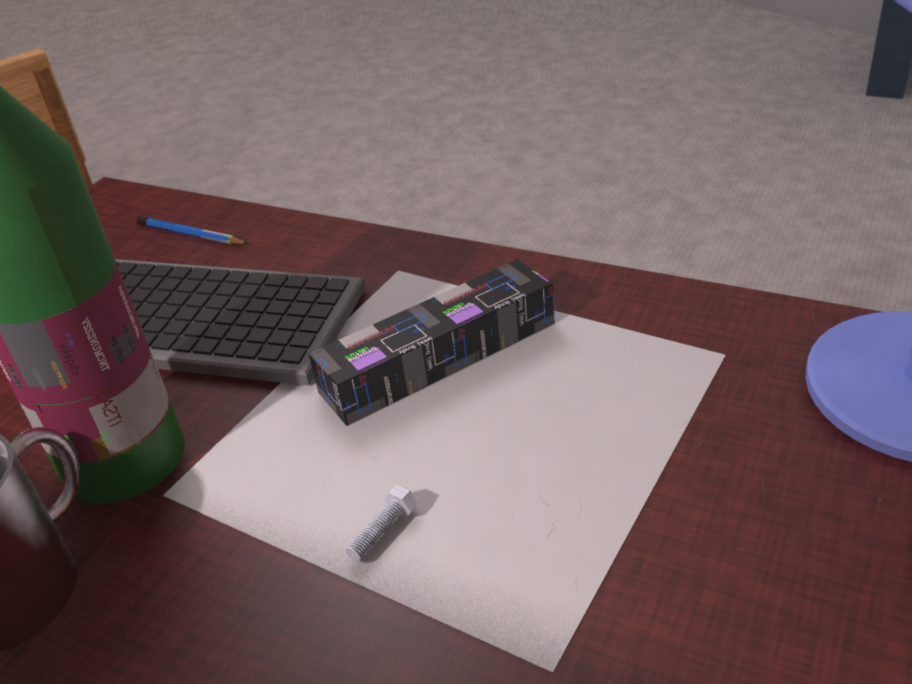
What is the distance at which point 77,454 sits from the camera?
1.974 feet

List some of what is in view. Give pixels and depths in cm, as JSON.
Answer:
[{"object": "mug", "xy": [33, 541], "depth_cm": 53.3}, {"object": "bolt", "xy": [383, 521], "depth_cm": 57.4}]

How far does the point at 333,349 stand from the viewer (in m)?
0.67

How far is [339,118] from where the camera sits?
11.071 ft

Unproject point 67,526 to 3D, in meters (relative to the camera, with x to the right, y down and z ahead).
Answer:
(-0.261, 0.124, 0.617)

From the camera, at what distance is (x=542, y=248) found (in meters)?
2.56

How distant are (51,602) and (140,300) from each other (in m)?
0.31

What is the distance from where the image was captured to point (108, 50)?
13.840 ft

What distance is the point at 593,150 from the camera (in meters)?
2.99

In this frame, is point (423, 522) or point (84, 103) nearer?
point (423, 522)

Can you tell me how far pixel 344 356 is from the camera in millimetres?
666

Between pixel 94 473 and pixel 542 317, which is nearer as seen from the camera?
pixel 94 473

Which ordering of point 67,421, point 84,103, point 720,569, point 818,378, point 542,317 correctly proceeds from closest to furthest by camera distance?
point 720,569, point 67,421, point 818,378, point 542,317, point 84,103

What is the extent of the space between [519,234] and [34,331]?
2.15 m

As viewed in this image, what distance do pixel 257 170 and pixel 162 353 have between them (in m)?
2.48

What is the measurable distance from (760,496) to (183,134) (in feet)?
10.46

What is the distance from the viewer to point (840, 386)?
0.63 m

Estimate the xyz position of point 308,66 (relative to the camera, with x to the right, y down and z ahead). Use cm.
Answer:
(-61.1, -114.3, 381.6)
